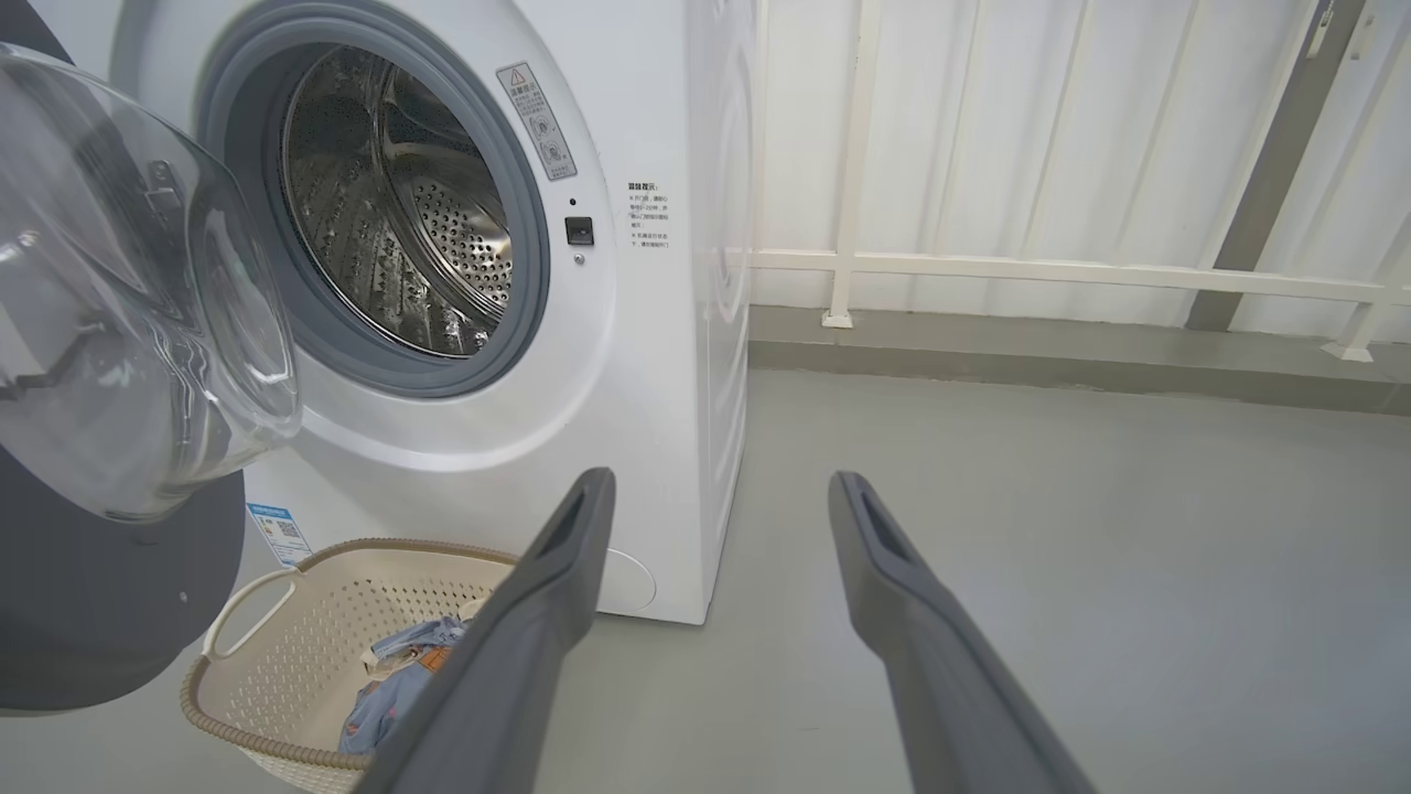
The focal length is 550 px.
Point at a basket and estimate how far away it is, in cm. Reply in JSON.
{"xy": [271, 690], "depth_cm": 50.7}
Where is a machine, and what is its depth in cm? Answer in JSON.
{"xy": [580, 222], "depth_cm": 41.8}
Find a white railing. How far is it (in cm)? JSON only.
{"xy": [1281, 285], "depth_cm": 99.9}
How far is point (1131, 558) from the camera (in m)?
0.694
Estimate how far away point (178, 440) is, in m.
0.296
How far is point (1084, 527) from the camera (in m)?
0.750
